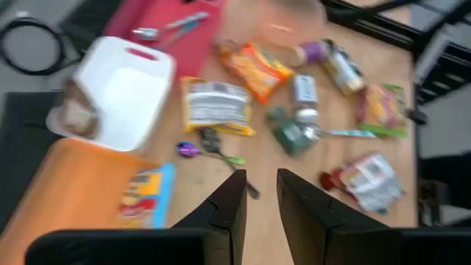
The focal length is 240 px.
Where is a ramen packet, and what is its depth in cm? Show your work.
Position in the image: (262, 72)
Opposite edges: (230, 41), (277, 87)
Size in pixels = √((277 - 230)² + (87 - 41)²) = 66 px
Physical size ≈ 14.7 cm
Depth = focal length · physical size / size in pixels = 240 · 14.7 / 66 = 53.5 cm
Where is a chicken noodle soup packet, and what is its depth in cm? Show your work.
Position in the image: (216, 100)
Opposite edges: (183, 103), (250, 108)
Size in pixels = √((250 - 183)² + (108 - 103)²) = 67 px
Physical size ≈ 13.6 cm
Depth = focal length · physical size / size in pixels = 240 · 13.6 / 67 = 48.7 cm
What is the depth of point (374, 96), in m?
0.555
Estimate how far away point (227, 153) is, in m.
0.480
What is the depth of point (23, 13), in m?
1.413
